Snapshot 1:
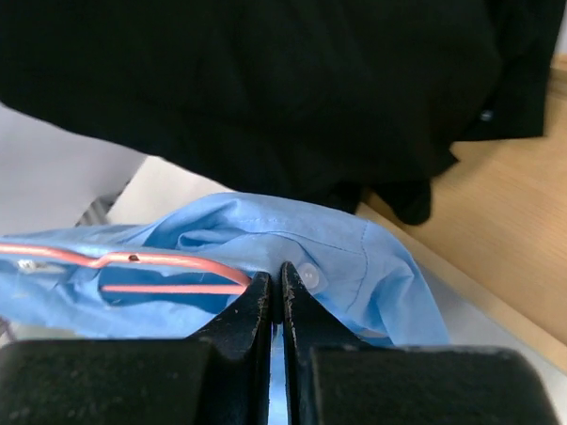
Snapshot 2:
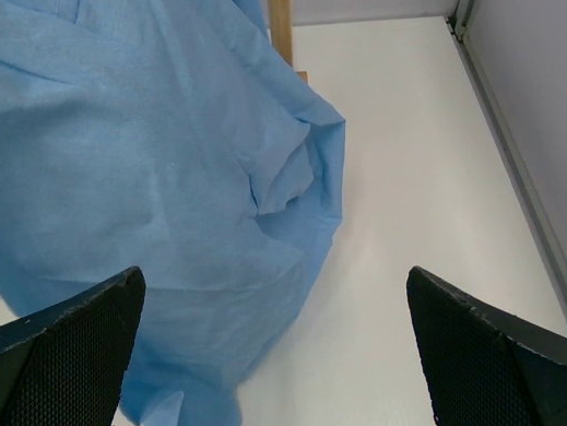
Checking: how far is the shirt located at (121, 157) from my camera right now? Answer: 7.4 inches
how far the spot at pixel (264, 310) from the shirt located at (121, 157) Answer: 6.3 inches
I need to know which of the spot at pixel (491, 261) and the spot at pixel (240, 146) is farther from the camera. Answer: the spot at pixel (491, 261)
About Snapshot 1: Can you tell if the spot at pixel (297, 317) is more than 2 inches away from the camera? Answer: yes
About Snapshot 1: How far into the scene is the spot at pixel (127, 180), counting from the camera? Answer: 33.6 inches
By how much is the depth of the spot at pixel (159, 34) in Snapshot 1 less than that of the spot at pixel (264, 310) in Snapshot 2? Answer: 4.0 inches
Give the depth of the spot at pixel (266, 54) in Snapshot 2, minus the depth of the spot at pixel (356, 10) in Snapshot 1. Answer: 1.6 inches
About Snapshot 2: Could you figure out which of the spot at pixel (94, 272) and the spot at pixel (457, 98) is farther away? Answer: the spot at pixel (457, 98)
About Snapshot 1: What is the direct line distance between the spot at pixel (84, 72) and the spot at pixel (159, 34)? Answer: 1.7 inches
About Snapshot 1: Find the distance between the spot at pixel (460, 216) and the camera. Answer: 15.1 inches
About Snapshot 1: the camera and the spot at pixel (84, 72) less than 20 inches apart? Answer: yes
